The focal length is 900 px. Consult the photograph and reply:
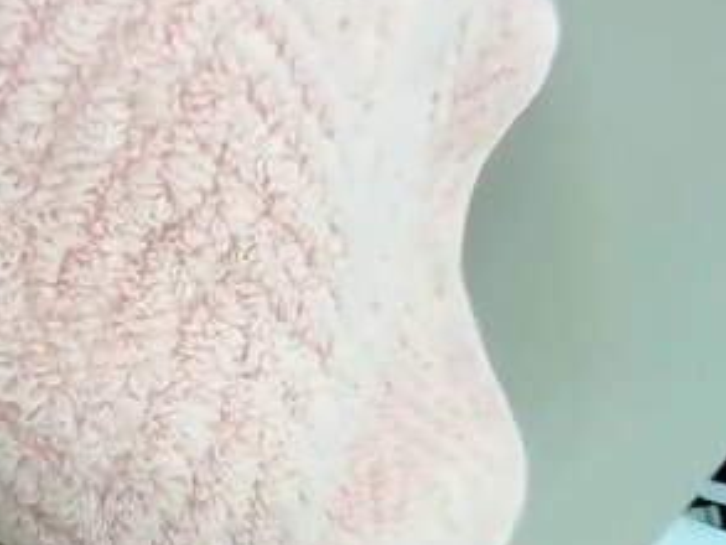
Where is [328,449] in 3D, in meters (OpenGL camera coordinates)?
(-0.004, -0.024, -0.120)

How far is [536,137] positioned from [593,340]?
4.86 inches

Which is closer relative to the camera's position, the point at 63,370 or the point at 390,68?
the point at 63,370

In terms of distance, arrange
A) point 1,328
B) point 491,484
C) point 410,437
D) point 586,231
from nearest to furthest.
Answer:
point 1,328
point 410,437
point 491,484
point 586,231

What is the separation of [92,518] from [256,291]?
0.118 ft

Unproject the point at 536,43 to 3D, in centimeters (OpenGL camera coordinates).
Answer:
(3.8, 4.9, -18.7)

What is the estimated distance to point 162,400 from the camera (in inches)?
4.29

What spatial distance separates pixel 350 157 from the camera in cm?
12.5

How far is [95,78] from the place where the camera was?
10.7cm

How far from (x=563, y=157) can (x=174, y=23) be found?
0.322 metres

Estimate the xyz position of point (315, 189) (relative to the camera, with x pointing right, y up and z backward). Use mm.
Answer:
(-6, 11, -121)

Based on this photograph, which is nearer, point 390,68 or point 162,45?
point 162,45

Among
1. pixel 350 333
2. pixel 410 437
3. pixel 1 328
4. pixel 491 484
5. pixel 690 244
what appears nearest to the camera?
pixel 1 328

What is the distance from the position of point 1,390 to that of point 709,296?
1.964ft

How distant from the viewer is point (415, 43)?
13.9 centimetres

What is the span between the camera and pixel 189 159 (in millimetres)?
112

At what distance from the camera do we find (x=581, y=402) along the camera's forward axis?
45.3cm

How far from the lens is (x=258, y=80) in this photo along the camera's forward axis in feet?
0.381

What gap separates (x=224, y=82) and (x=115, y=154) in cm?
1.7

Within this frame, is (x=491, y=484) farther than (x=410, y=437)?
Yes

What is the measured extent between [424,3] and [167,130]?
0.174 feet

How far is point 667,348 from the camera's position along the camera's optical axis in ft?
1.826

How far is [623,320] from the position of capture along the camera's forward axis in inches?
19.24
